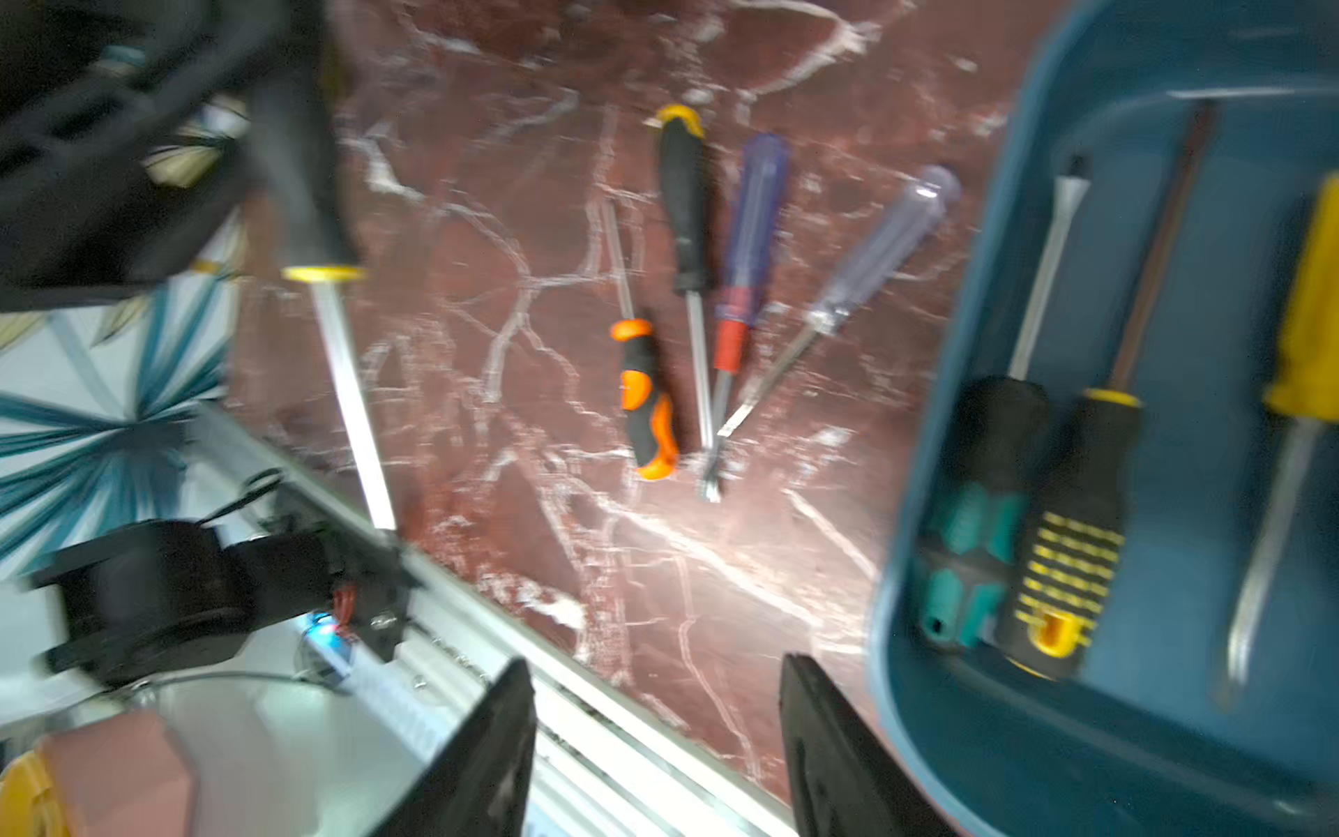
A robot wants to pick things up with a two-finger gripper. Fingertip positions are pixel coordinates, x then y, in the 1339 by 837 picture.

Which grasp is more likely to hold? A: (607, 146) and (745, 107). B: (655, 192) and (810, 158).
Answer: B

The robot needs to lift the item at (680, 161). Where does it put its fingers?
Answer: [[667, 310], [788, 297]]

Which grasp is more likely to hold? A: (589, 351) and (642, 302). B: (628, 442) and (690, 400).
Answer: B

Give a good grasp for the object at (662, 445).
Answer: [[620, 407], [686, 383]]

